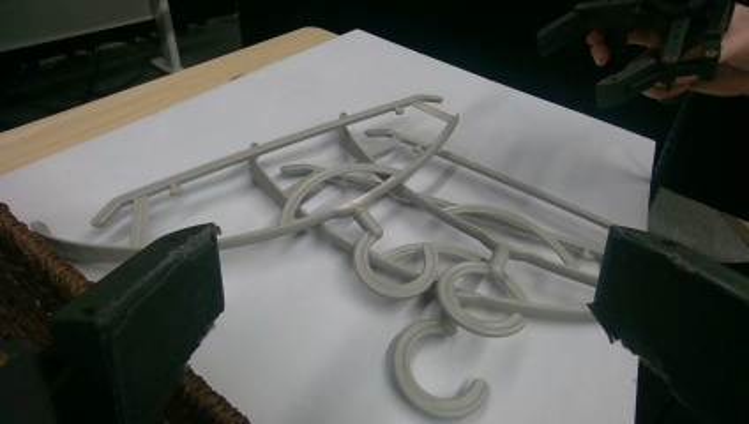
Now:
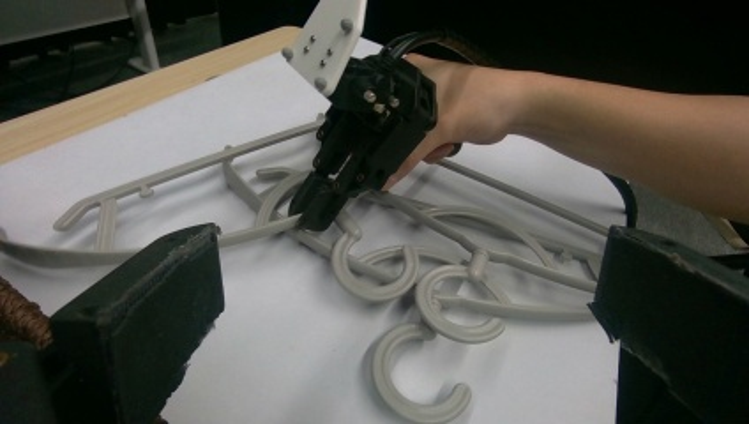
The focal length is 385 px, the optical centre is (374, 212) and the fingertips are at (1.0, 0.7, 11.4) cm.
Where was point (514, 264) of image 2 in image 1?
[535, 262]
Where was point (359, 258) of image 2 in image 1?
[381, 255]
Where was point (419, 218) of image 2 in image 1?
[440, 215]
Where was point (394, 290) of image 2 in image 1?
[414, 288]
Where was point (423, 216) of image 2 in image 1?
[443, 214]
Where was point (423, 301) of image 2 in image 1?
[444, 295]
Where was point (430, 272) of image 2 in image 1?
[451, 268]
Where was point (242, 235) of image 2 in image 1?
[266, 234]
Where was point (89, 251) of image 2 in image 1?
[124, 247]
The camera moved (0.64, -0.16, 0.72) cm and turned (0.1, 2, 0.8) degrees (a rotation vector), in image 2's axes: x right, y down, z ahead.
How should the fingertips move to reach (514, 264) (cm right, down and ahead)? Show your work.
In image 1: (535, 262)
Lens distortion: small
With the camera's turn undone = (535, 262) rotated by (-0.1, -2, -0.8) degrees = (520, 260)
Parallax in x = 520 − 514 = 6 px, too small to triangulate
Estimated depth ≈ 32.8 cm
Right of the camera = (x − centre x) × depth ÷ focal length = (514 − 374) × 32.8 ÷ 385 = 11.9 cm
Down from the camera = (y − centre y) × depth ÷ focal length = (264 − 212) × 32.8 ÷ 385 = 4.4 cm
From the fingertips = (right, down, depth) − fingertips = (11.9, 4.4, 32.8) − (1.0, 0.7, 11.4) = (10.9, 3.7, 21.4) cm
Is that point where the fingertips would close? no
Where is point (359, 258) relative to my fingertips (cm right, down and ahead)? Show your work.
In image 1: (381, 255)
Lens distortion: small
With the camera's turn undone = (381, 255) rotated by (-0.1, -2, -0.8) degrees = (368, 256)
Parallax in x = 368 − 359 = 9 px, too small to triangulate
Estimated depth ≈ 30.2 cm
Right of the camera = (x − centre x) × depth ÷ focal length = (359 − 374) × 30.2 ÷ 385 = -1.2 cm
Down from the camera = (y − centre y) × depth ÷ focal length = (258 − 212) × 30.2 ÷ 385 = 3.6 cm
From the fingertips = (right, down, depth) − fingertips = (-1.2, 3.6, 30.2) − (1.0, 0.7, 11.4) = (-2.2, 2.9, 18.8) cm
Is that point where the fingertips would close? no
